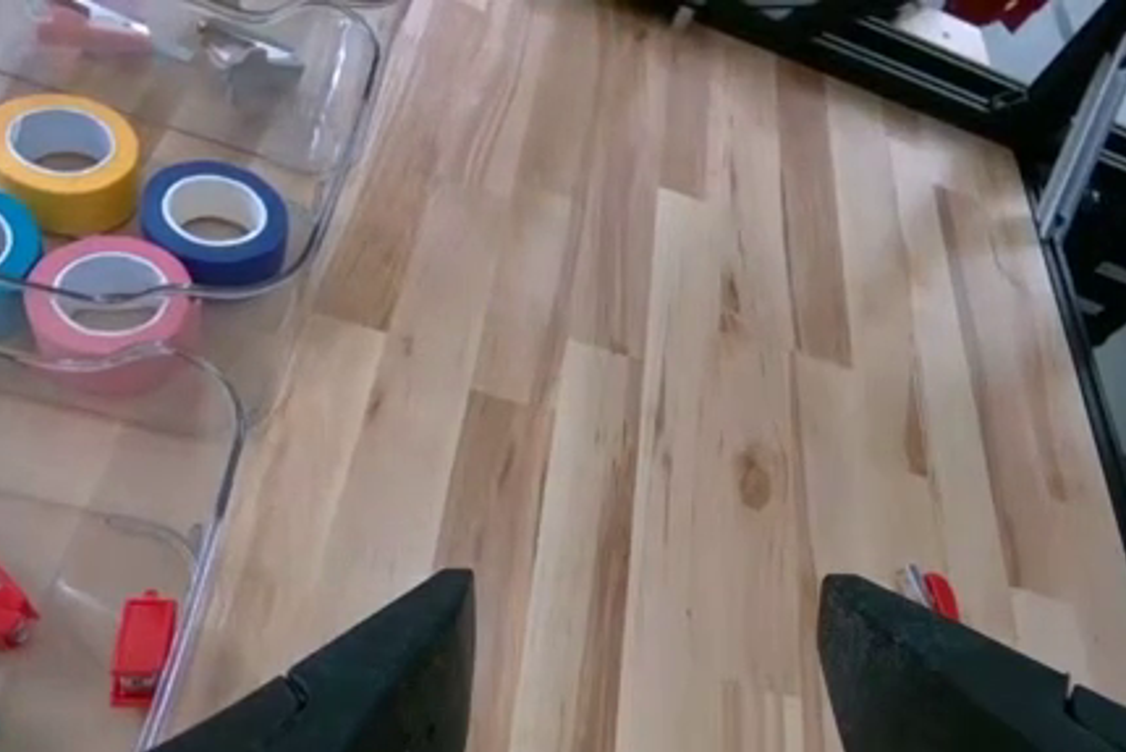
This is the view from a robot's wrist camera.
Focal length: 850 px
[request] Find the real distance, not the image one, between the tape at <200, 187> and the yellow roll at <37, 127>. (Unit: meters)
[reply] About 0.073 m
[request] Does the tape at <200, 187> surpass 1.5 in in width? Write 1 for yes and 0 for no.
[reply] 1
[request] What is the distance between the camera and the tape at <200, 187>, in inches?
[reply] About 15.2 in
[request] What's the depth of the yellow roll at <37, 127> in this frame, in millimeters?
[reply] About 374 mm
